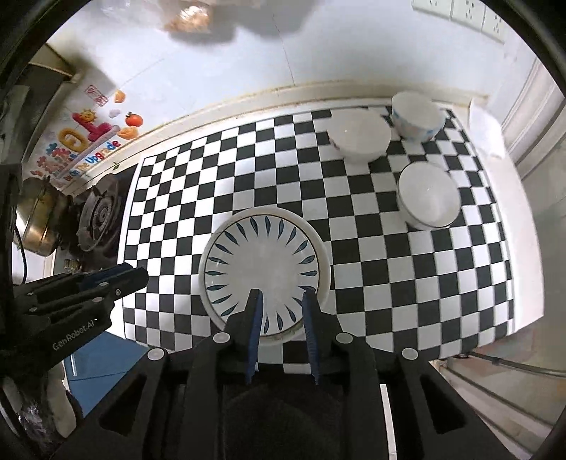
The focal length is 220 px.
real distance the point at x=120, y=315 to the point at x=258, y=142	52 cm
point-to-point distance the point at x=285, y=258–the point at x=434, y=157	35 cm
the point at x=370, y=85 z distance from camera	36 cm
